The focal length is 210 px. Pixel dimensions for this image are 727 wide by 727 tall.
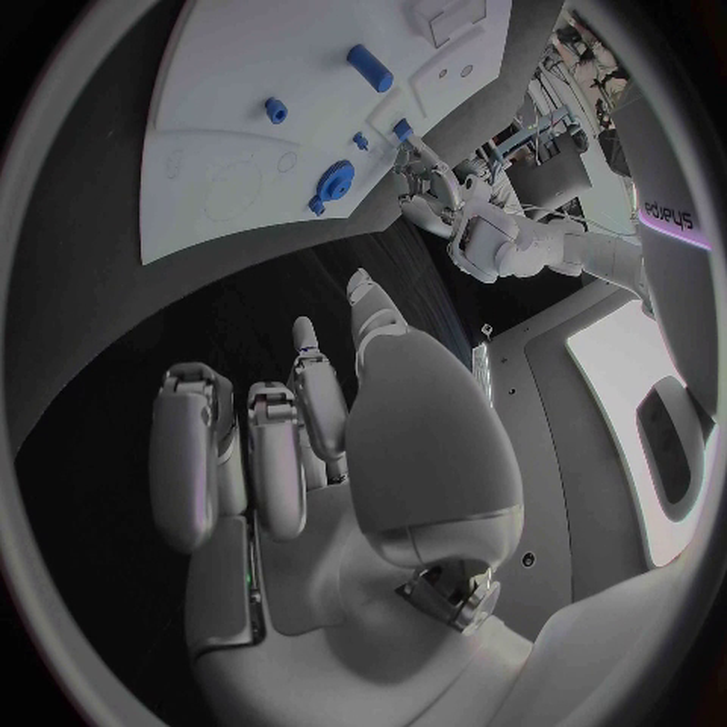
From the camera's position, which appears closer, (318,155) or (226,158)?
(226,158)

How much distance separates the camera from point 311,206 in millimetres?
265

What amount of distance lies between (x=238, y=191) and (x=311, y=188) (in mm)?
116

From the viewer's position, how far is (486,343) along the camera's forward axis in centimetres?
292.9

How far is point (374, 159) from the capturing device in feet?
0.888

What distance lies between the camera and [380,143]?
0.773ft

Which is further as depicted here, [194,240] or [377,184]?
[377,184]

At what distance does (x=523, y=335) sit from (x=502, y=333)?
418mm

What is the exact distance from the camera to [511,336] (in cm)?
255.5

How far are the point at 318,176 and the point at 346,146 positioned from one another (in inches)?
1.90

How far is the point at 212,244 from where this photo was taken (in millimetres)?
187

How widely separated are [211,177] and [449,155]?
59.5 centimetres

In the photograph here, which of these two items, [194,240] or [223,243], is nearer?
[194,240]

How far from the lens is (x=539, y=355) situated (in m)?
1.907

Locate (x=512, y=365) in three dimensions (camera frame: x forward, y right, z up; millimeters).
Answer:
(2161, 1972, -31)

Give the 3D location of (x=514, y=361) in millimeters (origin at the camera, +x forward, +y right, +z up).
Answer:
(2190, 2026, 15)

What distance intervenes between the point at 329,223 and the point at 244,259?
0.198 m

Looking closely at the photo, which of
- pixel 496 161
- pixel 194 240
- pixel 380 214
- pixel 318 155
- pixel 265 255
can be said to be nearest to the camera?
pixel 194 240

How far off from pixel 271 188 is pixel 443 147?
1.439ft

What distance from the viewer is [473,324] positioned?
2.933m

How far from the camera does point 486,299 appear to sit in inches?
106.21

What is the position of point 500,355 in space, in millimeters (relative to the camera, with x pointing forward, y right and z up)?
(2489, 2031, 86)

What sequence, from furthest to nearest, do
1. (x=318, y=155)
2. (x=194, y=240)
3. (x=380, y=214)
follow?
(x=380, y=214) → (x=318, y=155) → (x=194, y=240)
